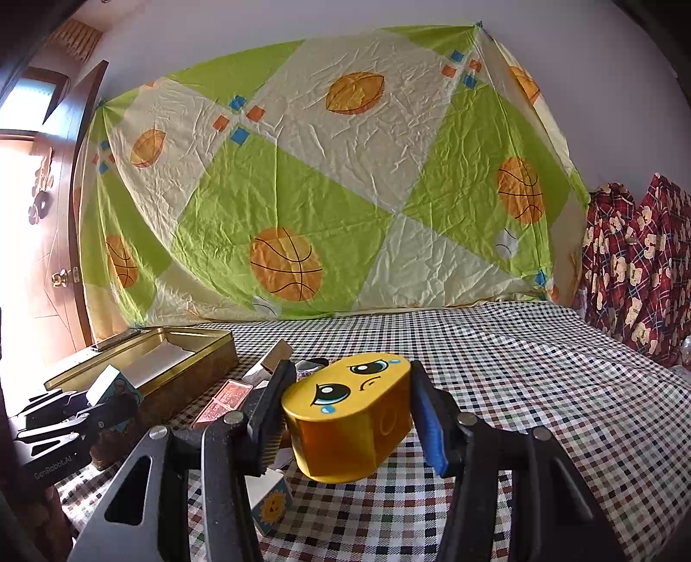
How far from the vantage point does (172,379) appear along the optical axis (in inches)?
9.33

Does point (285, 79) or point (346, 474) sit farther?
point (285, 79)

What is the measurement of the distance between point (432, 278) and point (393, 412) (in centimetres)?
46.8

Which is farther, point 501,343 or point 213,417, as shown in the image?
point 501,343

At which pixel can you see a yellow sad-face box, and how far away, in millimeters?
(350, 415), 77 millimeters

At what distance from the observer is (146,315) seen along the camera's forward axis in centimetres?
57.0

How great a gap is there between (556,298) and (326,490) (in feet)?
2.050

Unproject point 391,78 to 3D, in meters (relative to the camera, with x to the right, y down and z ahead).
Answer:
(0.098, -0.498, 0.445)

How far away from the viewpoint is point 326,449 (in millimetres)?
78

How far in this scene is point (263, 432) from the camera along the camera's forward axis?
7.2 centimetres

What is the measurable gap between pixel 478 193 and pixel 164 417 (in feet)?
2.139

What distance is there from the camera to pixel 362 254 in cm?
52.5

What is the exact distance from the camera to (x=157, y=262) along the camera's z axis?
0.557m

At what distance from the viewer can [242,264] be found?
537 millimetres

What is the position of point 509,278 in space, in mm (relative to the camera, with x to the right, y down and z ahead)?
(356, -44, 511)

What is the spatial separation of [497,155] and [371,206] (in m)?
0.323

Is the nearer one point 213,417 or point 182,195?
point 213,417

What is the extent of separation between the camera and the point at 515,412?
198 mm
